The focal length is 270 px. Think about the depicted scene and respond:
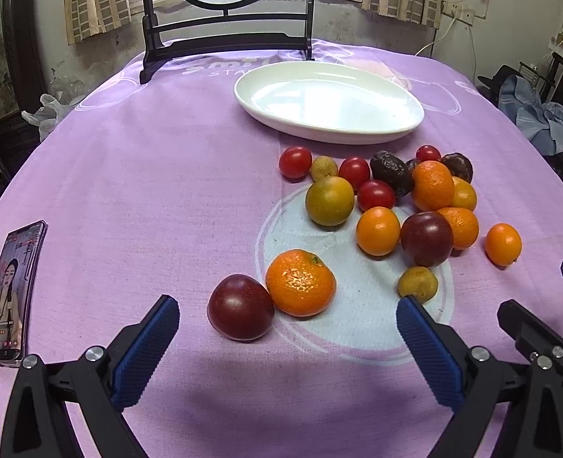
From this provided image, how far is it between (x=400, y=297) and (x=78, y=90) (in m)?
1.640

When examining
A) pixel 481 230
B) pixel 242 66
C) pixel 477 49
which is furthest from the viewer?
pixel 477 49

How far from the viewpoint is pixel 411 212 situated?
0.738 feet

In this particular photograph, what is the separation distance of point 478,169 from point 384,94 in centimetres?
18.9

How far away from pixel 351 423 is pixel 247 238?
0.151 m

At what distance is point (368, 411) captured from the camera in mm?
125

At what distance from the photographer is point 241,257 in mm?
195

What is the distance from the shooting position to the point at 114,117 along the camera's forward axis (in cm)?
32.8

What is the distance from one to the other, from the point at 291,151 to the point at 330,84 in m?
0.235

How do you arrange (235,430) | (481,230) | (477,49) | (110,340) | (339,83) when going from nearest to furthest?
(235,430)
(110,340)
(481,230)
(339,83)
(477,49)

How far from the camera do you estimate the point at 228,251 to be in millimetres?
197

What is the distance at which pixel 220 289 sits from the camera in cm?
14.1

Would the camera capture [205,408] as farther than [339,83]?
No

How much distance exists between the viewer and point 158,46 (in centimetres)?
45.7

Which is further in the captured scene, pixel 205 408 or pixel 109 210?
pixel 109 210

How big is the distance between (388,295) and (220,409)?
13.5 centimetres

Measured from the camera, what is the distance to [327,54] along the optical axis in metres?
0.499

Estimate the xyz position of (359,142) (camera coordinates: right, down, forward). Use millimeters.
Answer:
(80, -89, 256)

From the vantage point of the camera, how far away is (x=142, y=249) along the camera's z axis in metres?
0.196

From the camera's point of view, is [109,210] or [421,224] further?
[109,210]

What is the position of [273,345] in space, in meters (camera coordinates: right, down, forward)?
(-0.005, 0.072, 0.154)

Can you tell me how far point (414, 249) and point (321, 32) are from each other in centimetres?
115.2

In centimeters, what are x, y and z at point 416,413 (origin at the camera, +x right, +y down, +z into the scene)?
(8.3, 11.5, 12.0)
